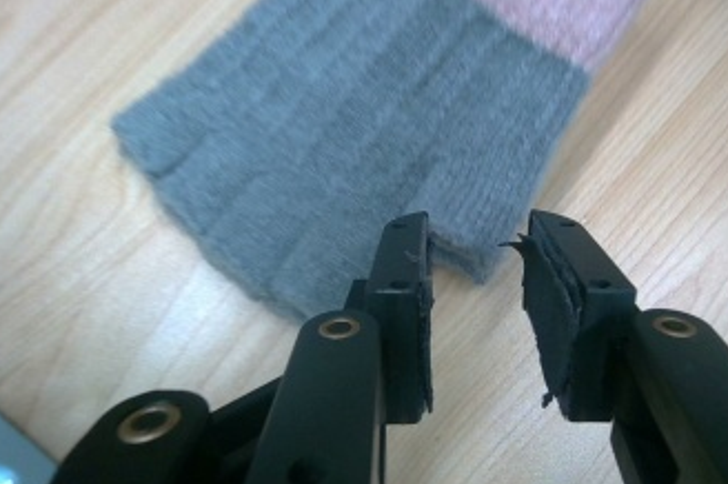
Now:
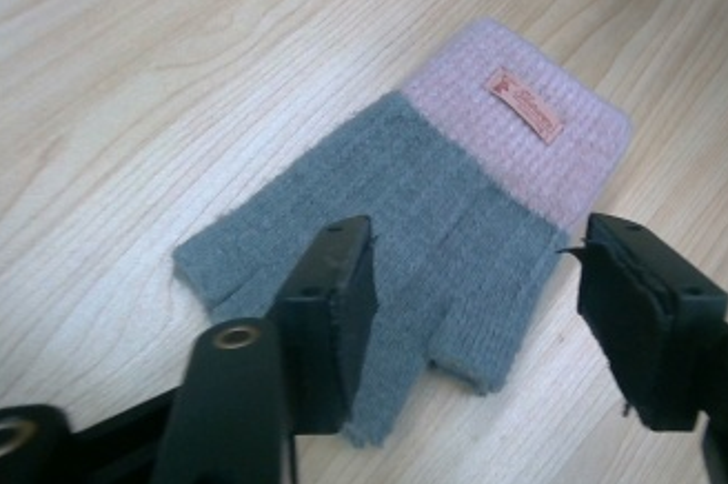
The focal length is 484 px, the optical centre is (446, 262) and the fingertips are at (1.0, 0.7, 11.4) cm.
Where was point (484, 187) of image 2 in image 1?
[473, 17]
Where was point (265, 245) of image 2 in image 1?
[213, 107]
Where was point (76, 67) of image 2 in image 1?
out of view
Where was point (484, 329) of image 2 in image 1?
[476, 193]
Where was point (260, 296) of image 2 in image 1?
[206, 164]
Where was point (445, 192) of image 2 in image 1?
[420, 23]
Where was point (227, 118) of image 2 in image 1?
out of view
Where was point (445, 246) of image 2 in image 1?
[425, 93]
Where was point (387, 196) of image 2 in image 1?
[351, 38]
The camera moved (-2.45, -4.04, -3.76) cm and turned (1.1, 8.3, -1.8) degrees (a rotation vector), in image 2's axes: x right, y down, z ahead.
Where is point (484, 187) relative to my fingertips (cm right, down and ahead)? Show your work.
In image 1: (473, 17)
Lens distortion: small
With the camera's turn undone = (473, 17) rotated by (-1.1, -8.3, 1.8) degrees = (410, 28)
Shift in y = 28 - 187 = -159 px
Pixels from centre = 28 - 262 = -234 px
Depth = (focal length * move down - pixels from centre * move ahead) / shift = (484 * (-4.04) - (-234) * (-3.76)) / (-159) = (-1955.36 - 879.84) / (-159) = -2835.2 / (-159) = 17.8 cm
Right of the camera = (x - centre x) * depth / focal length = (484 - 446) * 17.8 / 484 = 1.4 cm
Down from the camera = (y - centre y) * depth / focal length = (187 - 262) * 17.8 / 484 = -2.8 cm
Offset = (right, down, depth) - fingertips = (1.4, -2.8, 17.8) - (1.0, 0.7, 11.4) = (0.4, -3.5, 6.4) cm
Between the fingers? no
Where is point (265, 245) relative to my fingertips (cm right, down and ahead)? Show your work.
In image 1: (213, 107)
Lens distortion: small
With the camera's turn undone = (213, 107) rotated by (-1.1, -8.3, 1.8) degrees = (127, 95)
Shift in y = 95 - 245 = -150 px
Pixels from centre = 95 - 262 = -167 px
Depth = (focal length * move down - pixels from centre * move ahead) / shift = (484 * (-4.04) - (-167) * (-3.76)) / (-150) = (-1955.36 - 627.92) / (-150) = -2583.28 / (-150) = 17.2 cm
Right of the camera = (x - centre x) * depth / focal length = (265 - 446) * 17.2 / 484 = -6.4 cm
Down from the camera = (y - centre y) * depth / focal length = (245 - 262) * 17.2 / 484 = -0.6 cm
Offset = (right, down, depth) - fingertips = (-6.4, -0.6, 17.2) - (1.0, 0.7, 11.4) = (-7.4, -1.3, 5.8) cm
Between the fingers? no
